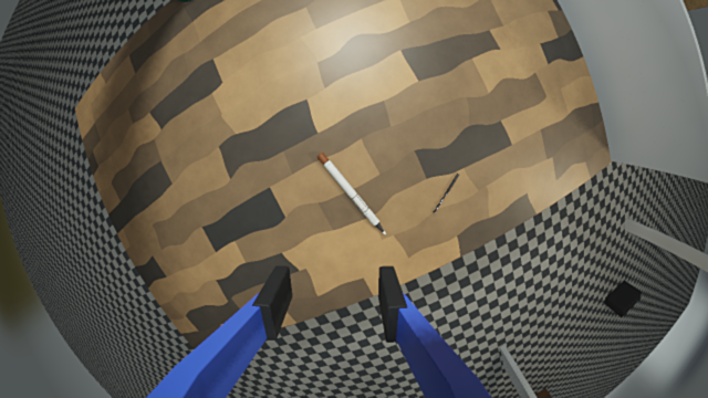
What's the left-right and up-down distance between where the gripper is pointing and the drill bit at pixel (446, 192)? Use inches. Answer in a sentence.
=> It needs 5.4 inches right and 0.4 inches up.
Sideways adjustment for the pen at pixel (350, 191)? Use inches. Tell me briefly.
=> Looks like 0.3 inches right.
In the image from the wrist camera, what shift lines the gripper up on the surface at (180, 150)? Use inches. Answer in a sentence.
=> Adjust 9.9 inches left and 3.0 inches up.
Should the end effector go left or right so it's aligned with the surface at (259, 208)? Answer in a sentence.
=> I'm going with left.
